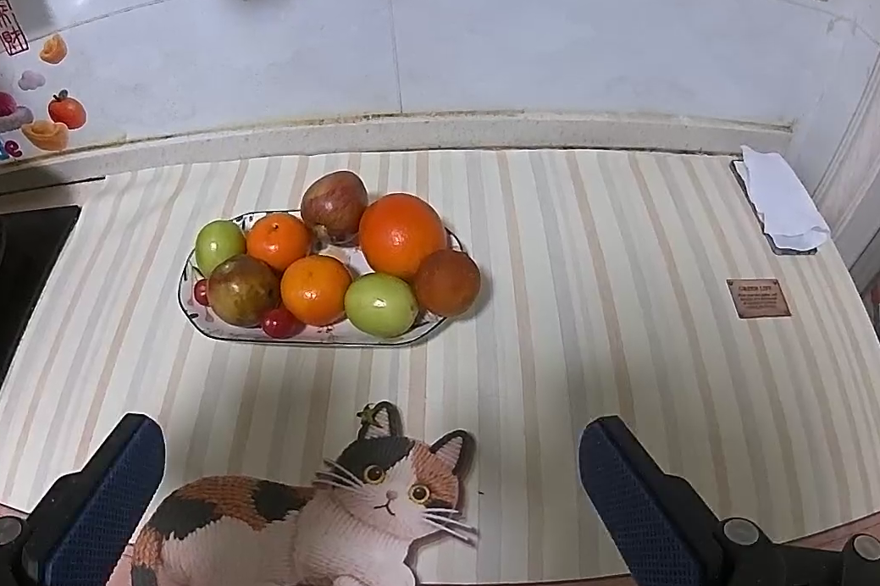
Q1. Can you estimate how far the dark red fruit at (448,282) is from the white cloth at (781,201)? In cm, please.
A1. 44.8 centimetres

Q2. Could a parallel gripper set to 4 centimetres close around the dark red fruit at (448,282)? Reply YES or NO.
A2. NO

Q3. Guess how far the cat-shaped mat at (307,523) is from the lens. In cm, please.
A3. 37.1 centimetres

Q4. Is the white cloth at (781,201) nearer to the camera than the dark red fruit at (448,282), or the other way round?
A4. the dark red fruit

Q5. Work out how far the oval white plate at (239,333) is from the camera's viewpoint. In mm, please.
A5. 467 millimetres

